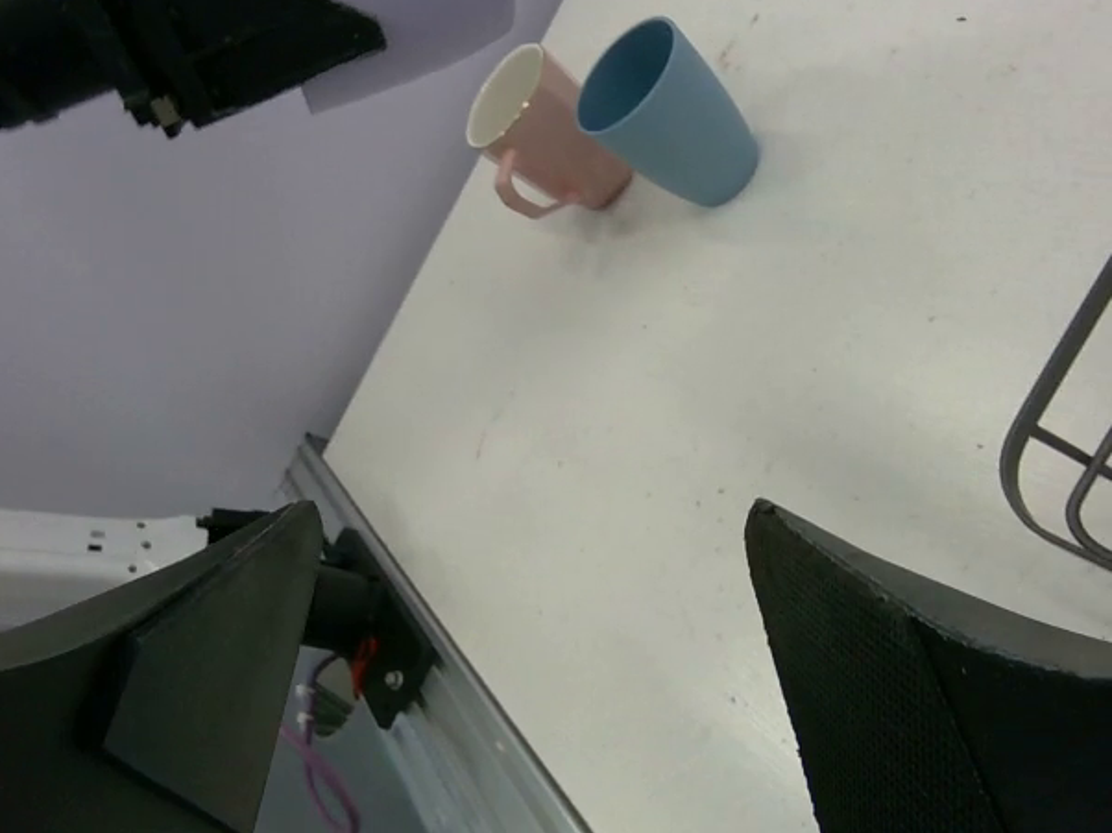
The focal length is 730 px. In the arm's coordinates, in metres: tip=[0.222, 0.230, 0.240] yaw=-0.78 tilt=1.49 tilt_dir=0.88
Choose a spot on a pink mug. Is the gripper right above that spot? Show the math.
Pink mug: at (523, 124)
Spot straight below the gripper: (954, 672)
Offset right in the image ~ -0.130 m
Offset up in the image ~ 0.357 m
Image right, in the arm's axes = (cos(yaw), sin(yaw)) = (cos(-0.78), sin(-0.78)) = (0.711, -0.703)
Image up, in the arm's axes = (-sin(yaw), cos(yaw)) = (0.703, 0.711)
Move = offset right * image right + offset up * image up = -0.130 * (0.711, -0.703) + 0.357 * (0.703, 0.711) = (0.159, 0.345) m
Target = tip + move = (0.222, 0.230) + (0.159, 0.345) = (0.381, 0.575) m
Length of the move = sqrt(0.159**2 + 0.345**2) = 0.380 m
Lined up (within 0.02 m)? 0.380 >= 0.02, so no
